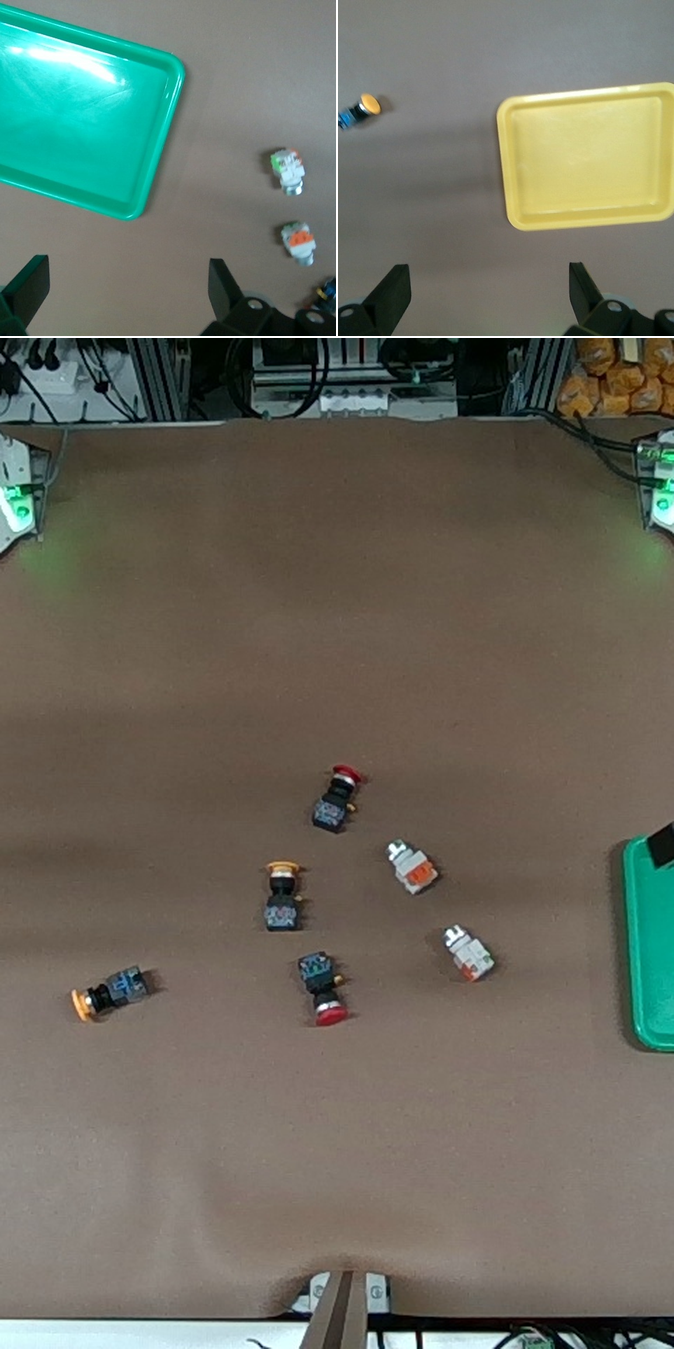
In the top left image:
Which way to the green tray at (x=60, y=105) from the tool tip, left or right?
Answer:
left
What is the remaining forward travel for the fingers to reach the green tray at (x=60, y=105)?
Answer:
10.2 inches
